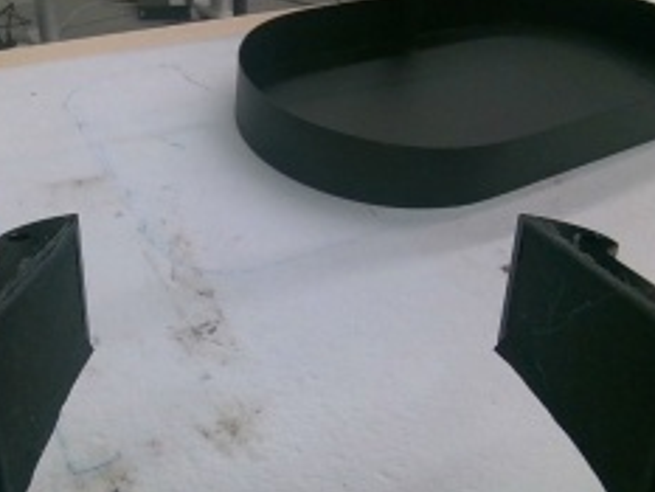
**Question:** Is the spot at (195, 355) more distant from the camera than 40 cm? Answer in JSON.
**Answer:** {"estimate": false}

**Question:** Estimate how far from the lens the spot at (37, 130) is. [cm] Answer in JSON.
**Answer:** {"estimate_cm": 27.9}

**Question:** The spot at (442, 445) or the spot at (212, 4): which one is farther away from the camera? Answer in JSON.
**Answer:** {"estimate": "spot at (212, 4)"}

